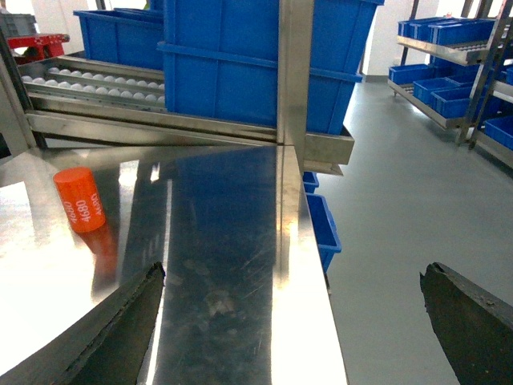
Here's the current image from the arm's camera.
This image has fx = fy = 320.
1. How far in front of the end effector tip, along its axis, is the capacitor?
11.3 inches
2. Determine the left-right offset of the capacitor from the fingertips.
10.3 inches left
